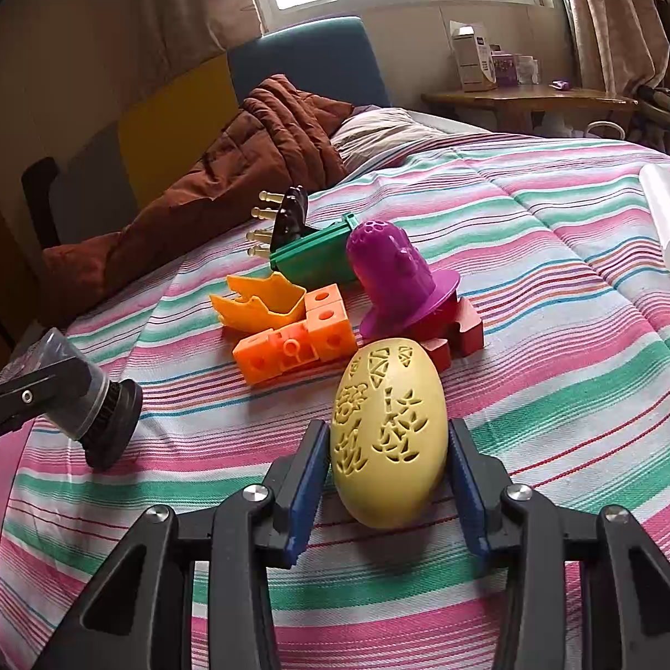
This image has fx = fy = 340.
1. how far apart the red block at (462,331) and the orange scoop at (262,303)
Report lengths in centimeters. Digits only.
10.6
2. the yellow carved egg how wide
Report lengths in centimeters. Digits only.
3.9
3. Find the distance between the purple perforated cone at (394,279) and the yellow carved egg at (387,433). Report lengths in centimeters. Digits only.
7.4
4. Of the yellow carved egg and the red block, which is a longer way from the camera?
red block
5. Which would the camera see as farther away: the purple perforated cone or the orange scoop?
orange scoop
